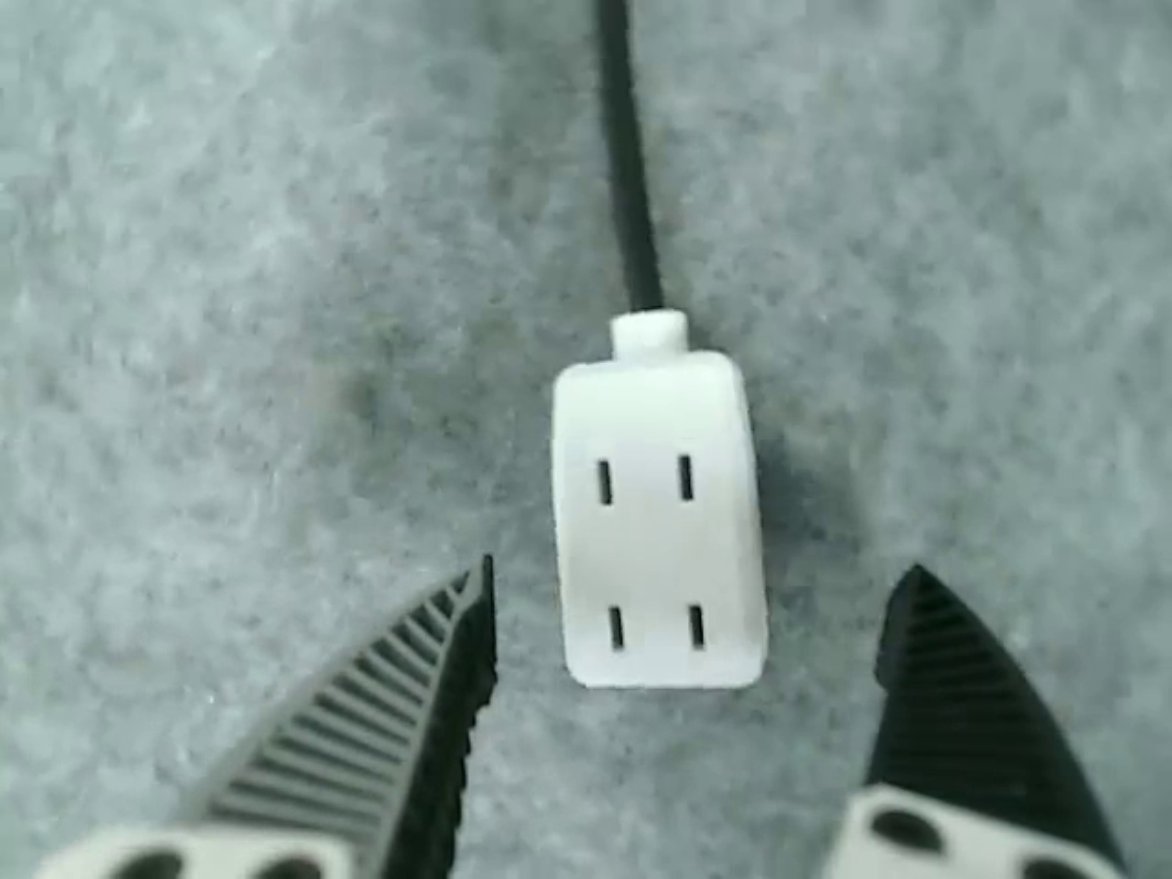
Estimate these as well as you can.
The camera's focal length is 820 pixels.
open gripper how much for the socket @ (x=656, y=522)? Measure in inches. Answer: About 1.1 inches across.
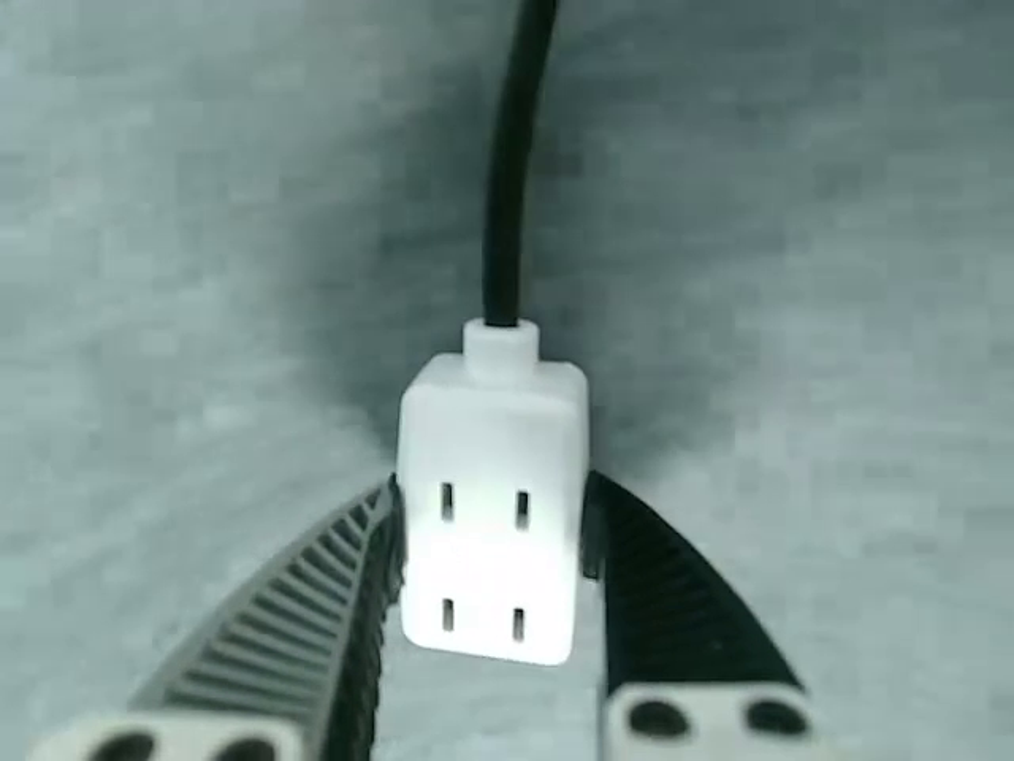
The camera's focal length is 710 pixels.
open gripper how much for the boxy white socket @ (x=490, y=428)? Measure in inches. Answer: About 1.2 inches across.
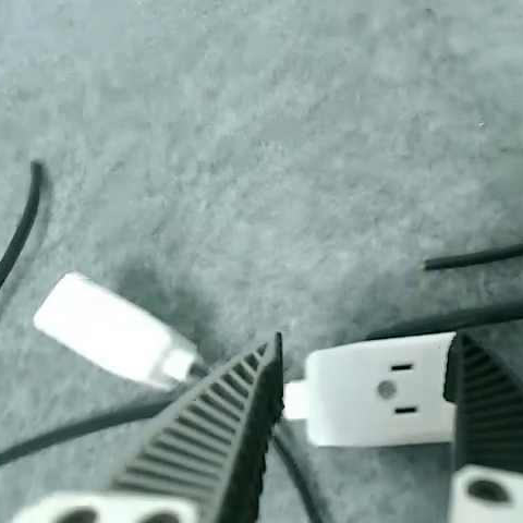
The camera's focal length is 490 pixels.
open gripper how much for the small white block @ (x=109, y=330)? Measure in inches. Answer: About 0.9 inches across.
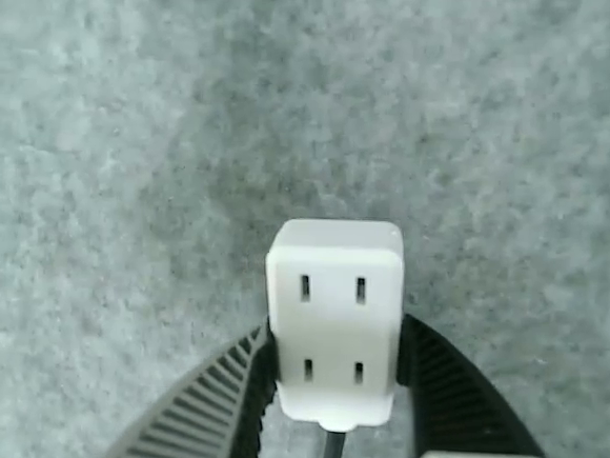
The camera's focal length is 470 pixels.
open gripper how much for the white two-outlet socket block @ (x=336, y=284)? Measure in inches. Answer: About 1.2 inches across.
